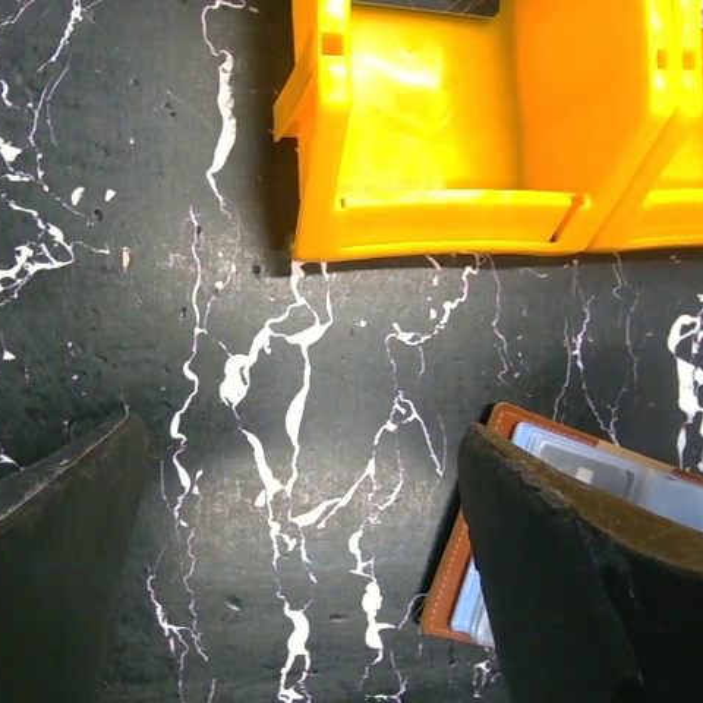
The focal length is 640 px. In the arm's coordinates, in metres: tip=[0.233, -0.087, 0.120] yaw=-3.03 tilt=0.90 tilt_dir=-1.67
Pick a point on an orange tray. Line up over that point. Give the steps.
Orange tray: at (459, 220)
Spot straight below the gripper: (233, 401)
Gap right in the image: about 0.077 m
Gap up in the image: about 0.068 m
Image right, in the arm's axes = (cos(yaw), sin(yaw)) = (cos(-3.03), sin(-3.03)) = (-0.994, -0.111)
Image up, in the arm's axes = (-sin(yaw), cos(yaw)) = (0.111, -0.994)
Move = gap right * image right + gap up * image up = 0.077 * (-0.994, -0.111) + 0.068 * (0.111, -0.994) = (-0.069, -0.076) m
Target = tip + move = (0.233, -0.087) + (-0.069, -0.076) = (0.164, -0.163) m
Length of the move = sqrt((-0.069)^2 + (-0.076)^2) = 0.103 m
Lined up already (within 0.02 m)? 0.103 >= 0.02, so no
